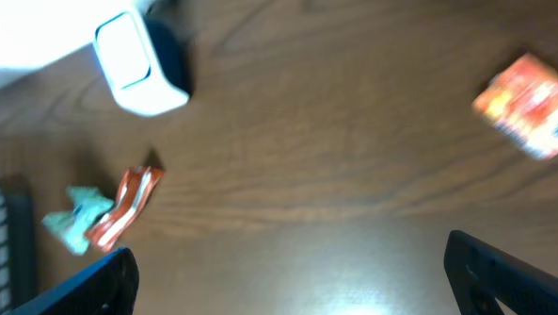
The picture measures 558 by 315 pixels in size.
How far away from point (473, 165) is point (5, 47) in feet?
2.350

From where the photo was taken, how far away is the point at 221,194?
0.408 m

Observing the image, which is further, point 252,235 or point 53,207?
point 53,207

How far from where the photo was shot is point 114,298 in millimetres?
82

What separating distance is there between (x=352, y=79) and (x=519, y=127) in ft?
0.529

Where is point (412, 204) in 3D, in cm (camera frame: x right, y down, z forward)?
(13.6, 4.8, 31.0)

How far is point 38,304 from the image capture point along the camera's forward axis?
0.062 m

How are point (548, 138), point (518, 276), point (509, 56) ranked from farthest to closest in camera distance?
point (509, 56), point (548, 138), point (518, 276)

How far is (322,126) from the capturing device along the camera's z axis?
35.3 centimetres

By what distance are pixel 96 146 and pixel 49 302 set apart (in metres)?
0.528

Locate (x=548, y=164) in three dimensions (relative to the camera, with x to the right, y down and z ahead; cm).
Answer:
(23.8, 0.6, 26.5)

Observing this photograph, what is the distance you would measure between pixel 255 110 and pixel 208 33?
0.139m

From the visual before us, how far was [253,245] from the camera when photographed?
386 millimetres

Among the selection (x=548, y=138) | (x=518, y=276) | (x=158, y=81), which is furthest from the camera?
(x=158, y=81)

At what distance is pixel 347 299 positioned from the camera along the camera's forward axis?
335 mm

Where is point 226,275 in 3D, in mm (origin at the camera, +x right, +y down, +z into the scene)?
(-69, 154, 401)

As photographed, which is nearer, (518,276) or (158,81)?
(518,276)

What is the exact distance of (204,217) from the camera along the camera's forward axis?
41.9 centimetres

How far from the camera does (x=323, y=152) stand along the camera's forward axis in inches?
13.84

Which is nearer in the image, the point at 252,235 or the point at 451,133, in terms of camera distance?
the point at 451,133

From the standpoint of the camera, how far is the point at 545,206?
265mm

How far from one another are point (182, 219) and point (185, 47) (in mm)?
247

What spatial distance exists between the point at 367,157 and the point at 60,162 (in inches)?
21.42
